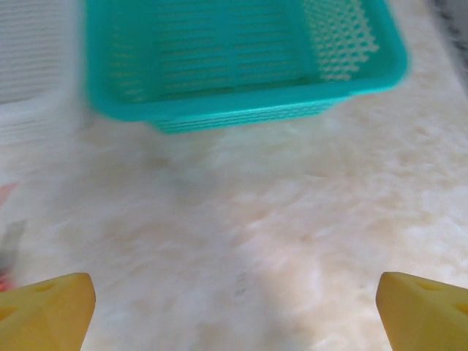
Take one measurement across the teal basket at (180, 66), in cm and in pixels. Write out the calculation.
Actual size ≈ 25.3 cm
Edge pixels: (88, 66), (406, 66)
Size in the image = 406 - 88 = 318 px
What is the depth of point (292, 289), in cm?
27.5
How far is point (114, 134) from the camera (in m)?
0.314
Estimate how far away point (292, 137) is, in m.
0.325
